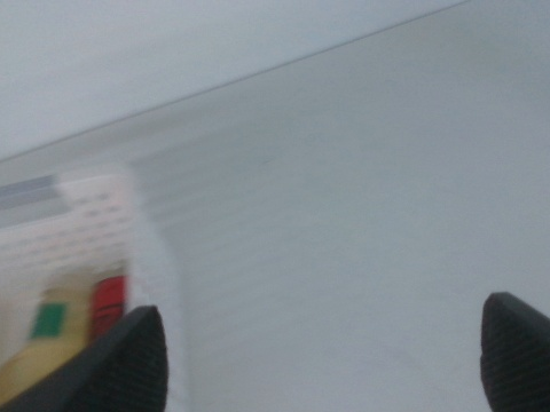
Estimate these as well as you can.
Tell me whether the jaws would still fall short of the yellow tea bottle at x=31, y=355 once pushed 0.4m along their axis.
no

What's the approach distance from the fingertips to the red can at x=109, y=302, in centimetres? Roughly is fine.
28cm.

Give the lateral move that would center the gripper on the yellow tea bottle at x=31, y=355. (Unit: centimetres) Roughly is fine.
Should be 21cm to the left.

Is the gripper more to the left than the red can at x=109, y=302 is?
no

